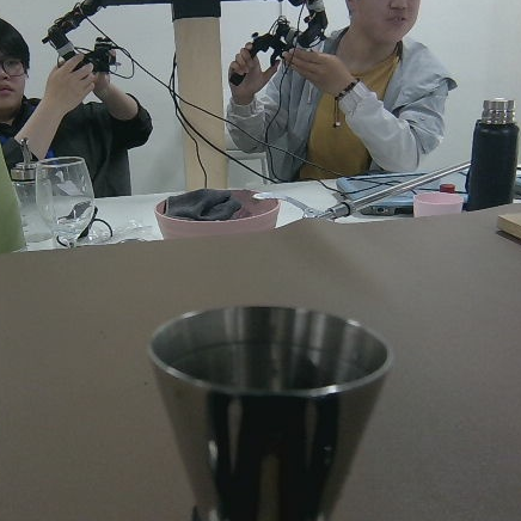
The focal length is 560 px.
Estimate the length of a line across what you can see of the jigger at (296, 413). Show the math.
Physical size ≈ 6.2 cm
Endpoints: (169, 413), (369, 413)
Apparent size = 369 - 169 = 200 px
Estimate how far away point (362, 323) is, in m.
0.46
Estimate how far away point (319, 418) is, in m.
0.15
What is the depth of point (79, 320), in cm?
48.9
